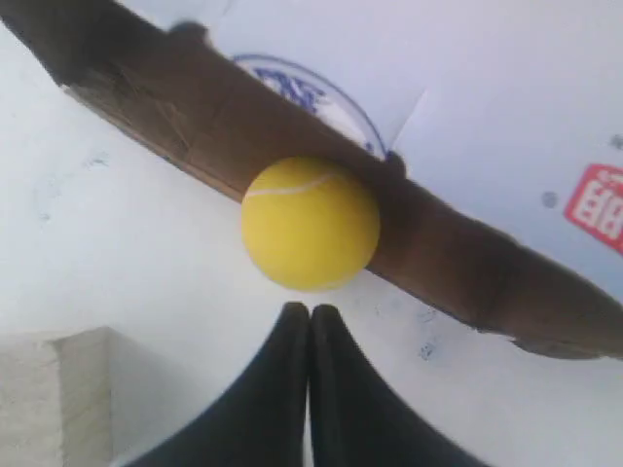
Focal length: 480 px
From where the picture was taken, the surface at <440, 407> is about 23.4 cm away.
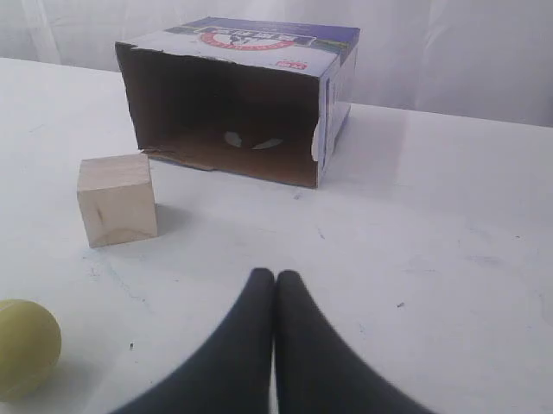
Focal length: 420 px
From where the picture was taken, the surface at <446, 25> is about 66.4 cm away.
